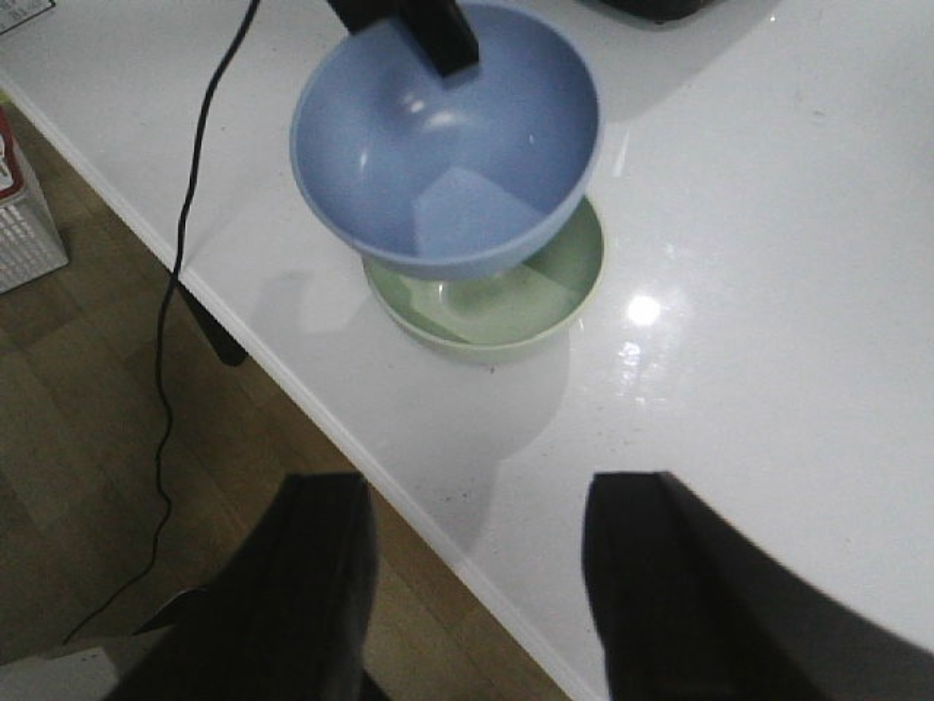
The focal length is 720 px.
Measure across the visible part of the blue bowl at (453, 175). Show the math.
Actual size: about 13.3 cm
Edge pixels: (297, 179), (599, 111)
Size in the image = sqrt((599 - 297)^2 + (179 - 111)^2) = 310 px
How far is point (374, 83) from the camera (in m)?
0.352
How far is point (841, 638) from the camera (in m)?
0.071
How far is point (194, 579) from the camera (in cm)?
112.4
